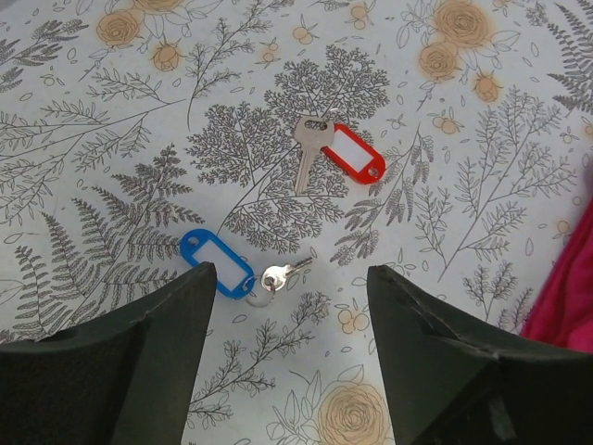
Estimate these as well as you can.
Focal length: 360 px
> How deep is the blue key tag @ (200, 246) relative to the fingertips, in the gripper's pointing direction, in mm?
Looks like 41 millimeters.
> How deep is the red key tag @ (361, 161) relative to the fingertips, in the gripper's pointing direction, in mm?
Looks like 93 millimeters.
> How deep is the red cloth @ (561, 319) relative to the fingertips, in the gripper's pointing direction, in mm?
Looks like 8 millimeters.
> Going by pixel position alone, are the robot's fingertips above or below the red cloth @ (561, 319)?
In the photo, the robot's fingertips are above the red cloth @ (561, 319).
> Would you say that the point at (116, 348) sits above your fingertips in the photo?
No.
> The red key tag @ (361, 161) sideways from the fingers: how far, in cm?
Estimate: 4.3 centimeters to the right.
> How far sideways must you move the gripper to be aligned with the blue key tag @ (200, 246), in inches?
Looks like 2.0 inches to the left.
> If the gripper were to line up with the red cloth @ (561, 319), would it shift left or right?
I'd say right.
